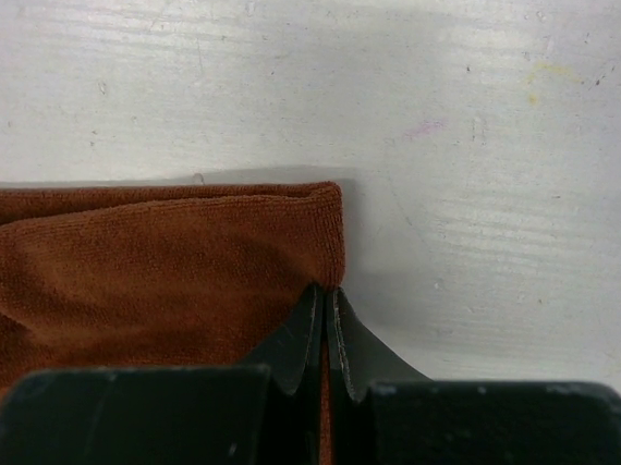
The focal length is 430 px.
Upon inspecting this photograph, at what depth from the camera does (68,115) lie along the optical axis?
0.473ft

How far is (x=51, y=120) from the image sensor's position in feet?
0.478

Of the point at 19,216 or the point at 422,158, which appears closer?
the point at 422,158

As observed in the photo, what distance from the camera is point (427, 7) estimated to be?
0.115 meters

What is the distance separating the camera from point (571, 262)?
0.436ft

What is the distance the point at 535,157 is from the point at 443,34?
44 millimetres

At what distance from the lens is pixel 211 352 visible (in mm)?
158

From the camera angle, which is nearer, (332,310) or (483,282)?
(332,310)

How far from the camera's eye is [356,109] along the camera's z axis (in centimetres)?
12.8

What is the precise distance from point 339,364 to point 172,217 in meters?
0.083

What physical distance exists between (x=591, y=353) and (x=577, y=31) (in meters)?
0.105

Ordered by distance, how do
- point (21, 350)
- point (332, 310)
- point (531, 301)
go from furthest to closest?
point (21, 350)
point (531, 301)
point (332, 310)

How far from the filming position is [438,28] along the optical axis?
0.381ft

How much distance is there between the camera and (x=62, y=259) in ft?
0.480

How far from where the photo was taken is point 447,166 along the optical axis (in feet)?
0.423

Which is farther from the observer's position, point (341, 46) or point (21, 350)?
point (21, 350)

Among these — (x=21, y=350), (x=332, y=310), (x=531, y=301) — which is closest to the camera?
(x=332, y=310)

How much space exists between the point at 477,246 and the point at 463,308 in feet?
0.077

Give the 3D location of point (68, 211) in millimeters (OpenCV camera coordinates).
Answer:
(-84, -7, 152)

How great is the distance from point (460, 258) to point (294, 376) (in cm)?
8.5

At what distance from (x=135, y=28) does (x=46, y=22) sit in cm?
2.9

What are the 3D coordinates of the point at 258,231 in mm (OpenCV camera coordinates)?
(-16, 0, 138)

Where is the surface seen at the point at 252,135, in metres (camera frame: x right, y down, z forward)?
(-0.018, -0.030, 0.136)
